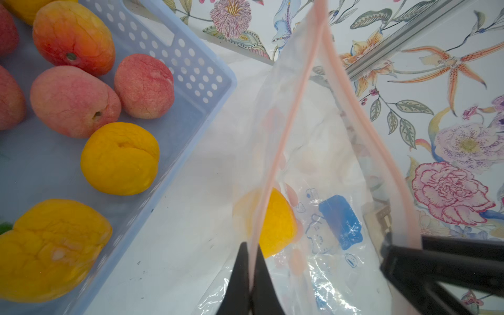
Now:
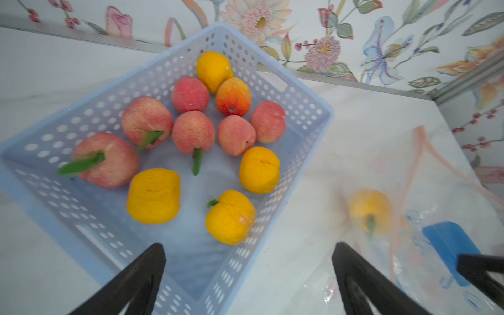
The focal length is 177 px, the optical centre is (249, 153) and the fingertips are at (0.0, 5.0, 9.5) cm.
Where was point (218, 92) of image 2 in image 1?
[34, 21]
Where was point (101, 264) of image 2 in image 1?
out of view
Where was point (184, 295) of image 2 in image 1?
out of view
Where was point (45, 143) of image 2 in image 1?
out of view
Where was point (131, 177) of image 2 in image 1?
out of view
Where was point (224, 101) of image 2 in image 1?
[46, 38]
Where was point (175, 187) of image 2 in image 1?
out of view
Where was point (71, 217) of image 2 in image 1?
out of view
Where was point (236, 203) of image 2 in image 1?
[48, 226]
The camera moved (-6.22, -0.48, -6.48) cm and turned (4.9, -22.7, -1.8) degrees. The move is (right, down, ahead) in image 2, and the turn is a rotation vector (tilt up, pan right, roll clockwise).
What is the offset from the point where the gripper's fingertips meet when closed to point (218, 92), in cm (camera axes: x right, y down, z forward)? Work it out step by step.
In image 1: (34, 21)
Lens distortion: small
With the camera's turn undone = (34, 21) rotated by (-4.9, 22.7, 1.8) degrees = (163, 71)
Parallax in x = 163 - 218 = -55 px
Pixels from centre = 163 - 249 = -86 px
Depth = (focal length * move right - pixels from centre * move ahead) / parallax = (177 * (-6.22) - (-86) * (-6.48)) / (-55) = (-1100.94 - 557.28) / (-55) = -1658.22 / (-55) = 30.1 cm
Right of the camera ~ -5.4 cm
Down from the camera ~ -9.7 cm
From the fingertips = (right, down, depth) - fingertips = (-5.4, -9.7, 30.1) - (0.0, 5.0, 9.5) = (-5.4, -14.7, 20.6) cm
If I closed now, would that point be between the fingertips? no
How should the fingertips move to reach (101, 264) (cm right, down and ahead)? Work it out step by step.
In image 1: out of view, so can't triangulate
Depth ~ 14.9 cm
Right of the camera ~ -12.5 cm
Down from the camera ~ 8.8 cm
From the fingertips = (right, down, depth) - fingertips = (-12.5, 8.8, 14.9) - (0.0, 5.0, 9.5) = (-12.5, 3.8, 5.4) cm
If I closed now, would that point be between the fingertips? no
